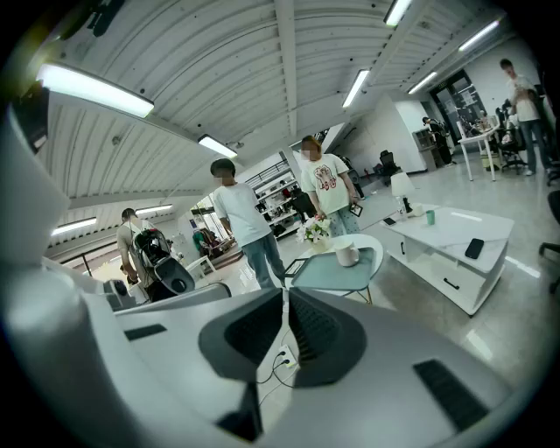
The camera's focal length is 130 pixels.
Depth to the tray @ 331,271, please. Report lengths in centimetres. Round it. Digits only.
52

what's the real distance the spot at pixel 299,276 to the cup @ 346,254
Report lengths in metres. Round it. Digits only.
0.26

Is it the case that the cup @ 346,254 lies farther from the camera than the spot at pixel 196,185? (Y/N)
N

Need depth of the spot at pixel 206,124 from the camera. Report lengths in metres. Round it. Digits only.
1.81

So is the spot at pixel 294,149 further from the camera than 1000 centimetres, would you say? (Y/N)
N

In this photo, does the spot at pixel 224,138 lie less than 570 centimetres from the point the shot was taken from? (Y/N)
Y

